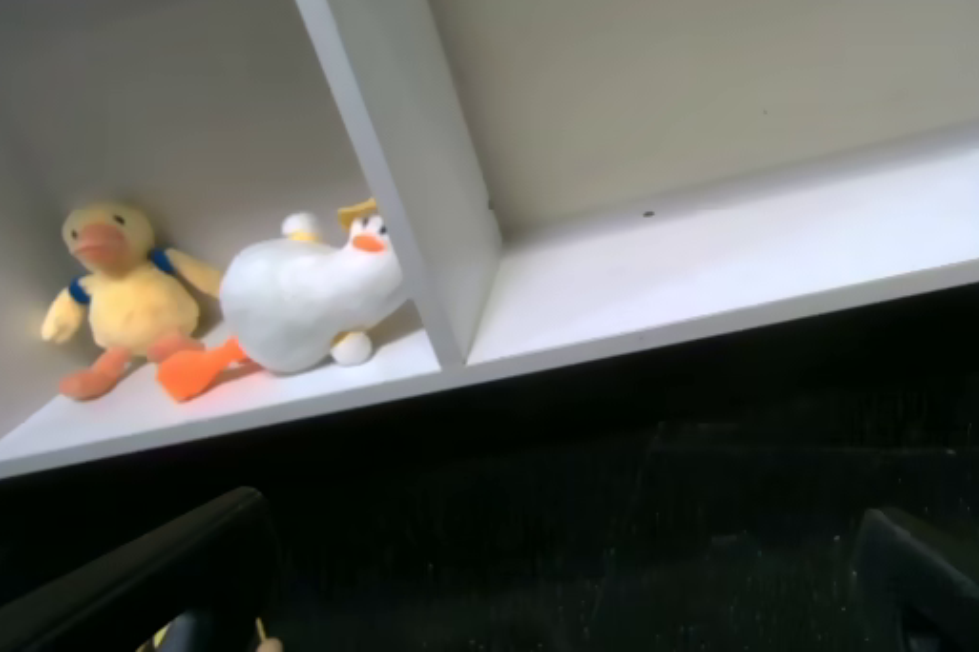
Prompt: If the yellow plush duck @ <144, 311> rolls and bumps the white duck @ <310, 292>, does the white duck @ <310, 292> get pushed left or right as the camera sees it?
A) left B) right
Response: B

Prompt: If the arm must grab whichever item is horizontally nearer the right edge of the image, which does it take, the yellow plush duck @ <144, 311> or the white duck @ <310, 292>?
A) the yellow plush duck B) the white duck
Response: B

